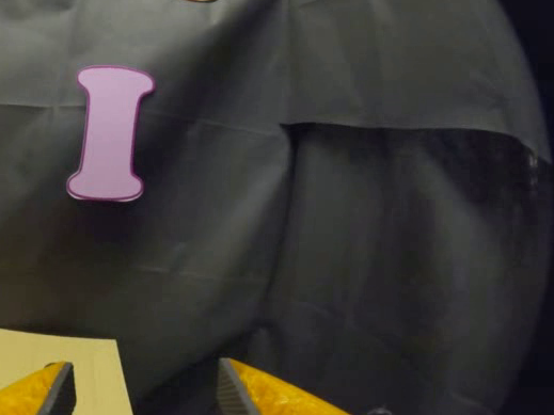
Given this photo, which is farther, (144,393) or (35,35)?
(144,393)

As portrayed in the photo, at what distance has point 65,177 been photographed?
2.198ft

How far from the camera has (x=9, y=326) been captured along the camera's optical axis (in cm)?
62.2

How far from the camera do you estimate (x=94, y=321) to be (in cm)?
73.8

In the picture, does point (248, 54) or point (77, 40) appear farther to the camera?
point (248, 54)

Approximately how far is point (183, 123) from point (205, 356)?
0.725 meters

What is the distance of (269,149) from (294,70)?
0.269 meters

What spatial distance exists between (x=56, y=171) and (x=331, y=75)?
713 millimetres

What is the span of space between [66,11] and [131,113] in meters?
0.360

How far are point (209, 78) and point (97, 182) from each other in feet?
1.357

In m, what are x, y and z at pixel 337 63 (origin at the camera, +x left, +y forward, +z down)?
(-0.185, 0.821, -0.402)

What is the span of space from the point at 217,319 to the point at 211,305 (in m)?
0.052

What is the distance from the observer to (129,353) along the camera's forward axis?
79.3cm

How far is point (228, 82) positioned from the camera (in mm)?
871

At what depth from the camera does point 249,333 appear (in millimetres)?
975

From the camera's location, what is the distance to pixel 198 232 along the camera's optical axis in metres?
0.861

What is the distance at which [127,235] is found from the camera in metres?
0.762

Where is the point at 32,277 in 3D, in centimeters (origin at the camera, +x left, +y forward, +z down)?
(55.2, 65.0, 18.2)

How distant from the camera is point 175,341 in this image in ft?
2.805

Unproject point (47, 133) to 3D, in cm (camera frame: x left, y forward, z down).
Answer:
(48.2, 63.7, -20.1)
